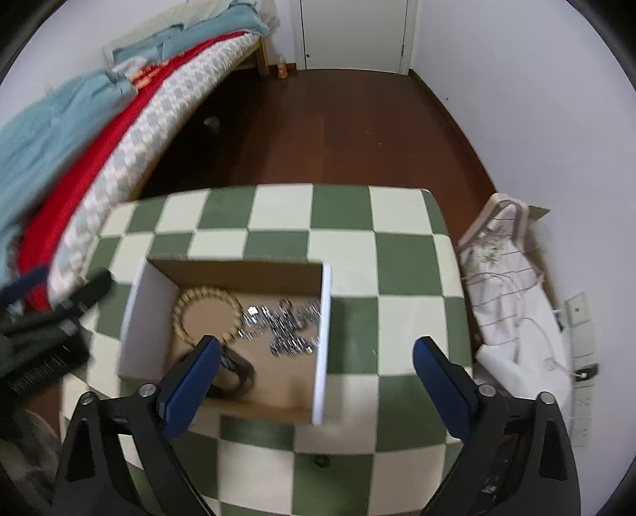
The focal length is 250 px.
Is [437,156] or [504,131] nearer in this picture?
[504,131]

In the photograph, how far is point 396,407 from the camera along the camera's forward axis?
19.9 centimetres

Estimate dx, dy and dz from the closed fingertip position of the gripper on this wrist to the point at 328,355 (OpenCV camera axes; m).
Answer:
(0.010, 0.047, 0.096)

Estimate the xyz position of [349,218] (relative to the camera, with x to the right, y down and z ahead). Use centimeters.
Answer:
(4.0, -6.1, 29.2)

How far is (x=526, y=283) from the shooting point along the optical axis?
19.83 inches

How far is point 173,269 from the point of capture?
21.8cm

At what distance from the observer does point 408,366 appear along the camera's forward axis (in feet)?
0.707

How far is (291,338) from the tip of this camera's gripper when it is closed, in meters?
0.107

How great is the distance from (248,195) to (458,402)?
323 millimetres

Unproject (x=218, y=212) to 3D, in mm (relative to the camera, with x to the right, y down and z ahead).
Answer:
(-134, -77, 306)

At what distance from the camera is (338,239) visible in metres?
0.280

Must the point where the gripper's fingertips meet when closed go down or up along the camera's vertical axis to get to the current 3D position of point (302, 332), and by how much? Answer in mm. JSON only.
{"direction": "down", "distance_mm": 25}

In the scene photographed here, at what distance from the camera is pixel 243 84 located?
4.792 feet

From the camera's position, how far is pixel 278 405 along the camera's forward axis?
0.672ft

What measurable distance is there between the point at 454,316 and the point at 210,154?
1237 millimetres

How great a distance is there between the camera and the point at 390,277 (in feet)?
0.845

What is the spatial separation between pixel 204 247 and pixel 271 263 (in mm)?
137

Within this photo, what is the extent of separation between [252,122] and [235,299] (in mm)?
1283

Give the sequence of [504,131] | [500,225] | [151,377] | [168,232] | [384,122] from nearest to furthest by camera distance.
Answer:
[151,377], [168,232], [500,225], [504,131], [384,122]

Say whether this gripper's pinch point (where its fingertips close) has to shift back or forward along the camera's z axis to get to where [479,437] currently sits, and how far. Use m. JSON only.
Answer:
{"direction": "back", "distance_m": 0.084}

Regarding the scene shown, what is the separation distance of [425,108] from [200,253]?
164.9 centimetres

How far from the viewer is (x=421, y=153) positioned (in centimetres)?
100.9

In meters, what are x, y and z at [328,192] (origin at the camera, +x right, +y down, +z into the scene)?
(0.015, -0.101, 0.311)

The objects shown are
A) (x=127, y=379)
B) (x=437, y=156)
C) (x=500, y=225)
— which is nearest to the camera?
(x=127, y=379)

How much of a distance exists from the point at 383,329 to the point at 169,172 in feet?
4.134

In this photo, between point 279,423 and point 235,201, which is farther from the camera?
point 235,201

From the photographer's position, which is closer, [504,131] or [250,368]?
[250,368]
